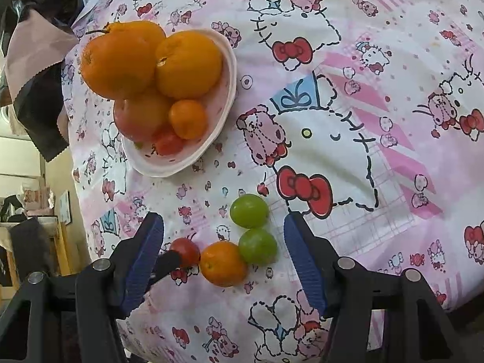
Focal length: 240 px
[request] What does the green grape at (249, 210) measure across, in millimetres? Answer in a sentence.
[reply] The real-world width of the green grape at (249, 210) is close to 32 millimetres.
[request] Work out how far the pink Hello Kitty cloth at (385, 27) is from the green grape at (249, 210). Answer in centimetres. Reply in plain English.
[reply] Straight-line distance, the pink Hello Kitty cloth at (385, 27) to the green grape at (249, 210): 21.2 centimetres.
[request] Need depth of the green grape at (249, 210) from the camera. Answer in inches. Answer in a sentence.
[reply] The green grape at (249, 210) appears at a camera distance of 8.2 inches.
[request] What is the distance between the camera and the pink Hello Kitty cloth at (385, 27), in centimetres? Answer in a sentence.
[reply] Measured from the camera, the pink Hello Kitty cloth at (385, 27) is 16.3 centimetres away.
